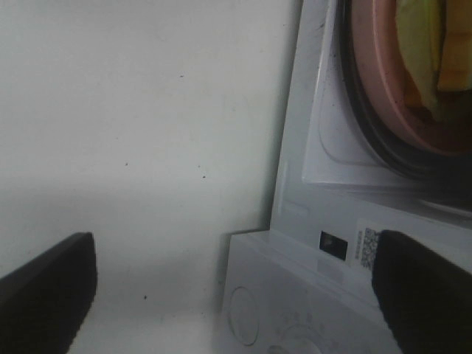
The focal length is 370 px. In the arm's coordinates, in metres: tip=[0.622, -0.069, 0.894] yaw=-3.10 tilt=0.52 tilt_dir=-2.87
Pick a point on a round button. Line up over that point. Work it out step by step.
Round button: at (243, 316)
Spot straight below the gripper: (124, 162)
Error right in the picture: about 0.061 m
Error up in the picture: about -0.105 m
Picture right, in the arm's axes = (cos(yaw), sin(yaw)) = (cos(-3.10), sin(-3.10)) = (-0.999, -0.042)
Picture up, in the arm's axes = (-sin(yaw), cos(yaw)) = (0.042, -0.999)
Move = error right * picture right + error up * picture up = 0.061 * (-0.999, -0.042) + (-0.105) * (0.042, -0.999) = (-0.065, 0.102) m
Target = tip + move = (0.622, -0.069) + (-0.065, 0.102) = (0.557, 0.033) m
Distance to move = sqrt((-0.065)^2 + 0.102^2) = 0.121 m
Lined up before the move (within 0.02 m)? 0.121 >= 0.02, so no
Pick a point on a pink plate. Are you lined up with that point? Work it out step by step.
Pink plate: at (379, 62)
Spot straight below the gripper: (124, 162)
Error right in the picture: about 0.154 m
Error up in the picture: about 0.065 m
Picture right, in the arm's axes = (cos(yaw), sin(yaw)) = (cos(-3.10), sin(-3.10)) = (-0.999, -0.042)
Picture up, in the arm's axes = (-sin(yaw), cos(yaw)) = (0.042, -0.999)
Move = error right * picture right + error up * picture up = 0.154 * (-0.999, -0.042) + 0.065 * (0.042, -0.999) = (-0.151, -0.071) m
Target = tip + move = (0.622, -0.069) + (-0.151, -0.071) = (0.471, -0.140) m
Distance to move = sqrt((-0.151)^2 + (-0.071)^2) = 0.167 m
Lined up (within 0.02 m)? 0.167 >= 0.02, so no
